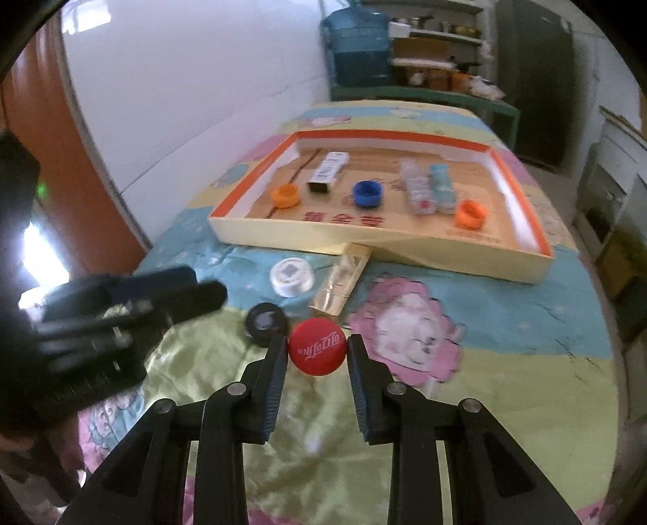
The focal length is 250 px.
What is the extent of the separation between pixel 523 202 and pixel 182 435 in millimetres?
299

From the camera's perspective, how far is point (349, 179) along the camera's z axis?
0.873 feet

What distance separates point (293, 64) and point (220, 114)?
14.79 inches

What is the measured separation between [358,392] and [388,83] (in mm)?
1099

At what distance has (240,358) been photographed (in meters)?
0.154

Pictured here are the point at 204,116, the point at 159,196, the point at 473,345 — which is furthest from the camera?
the point at 204,116

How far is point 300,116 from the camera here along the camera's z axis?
0.541 metres

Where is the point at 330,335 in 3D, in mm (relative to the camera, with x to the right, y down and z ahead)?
(5, 28, 117)

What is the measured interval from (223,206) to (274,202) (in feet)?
0.176

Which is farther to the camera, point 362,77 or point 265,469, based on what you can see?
point 362,77

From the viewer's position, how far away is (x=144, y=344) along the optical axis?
7.4 centimetres

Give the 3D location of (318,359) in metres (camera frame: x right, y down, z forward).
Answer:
(0.000, 0.039, 0.113)

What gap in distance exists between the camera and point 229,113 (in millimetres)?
351

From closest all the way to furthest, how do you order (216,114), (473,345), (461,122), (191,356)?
(473,345), (191,356), (216,114), (461,122)

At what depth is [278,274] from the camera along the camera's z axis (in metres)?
0.181

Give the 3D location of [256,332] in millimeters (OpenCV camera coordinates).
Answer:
(-40, 36, 154)

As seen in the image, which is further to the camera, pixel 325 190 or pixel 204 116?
pixel 204 116

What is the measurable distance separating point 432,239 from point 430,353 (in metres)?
0.075

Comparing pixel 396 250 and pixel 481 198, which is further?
pixel 481 198

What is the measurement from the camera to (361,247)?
0.577ft

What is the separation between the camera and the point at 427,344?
140 mm

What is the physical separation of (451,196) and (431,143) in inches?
5.35

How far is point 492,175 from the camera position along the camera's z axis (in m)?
0.249
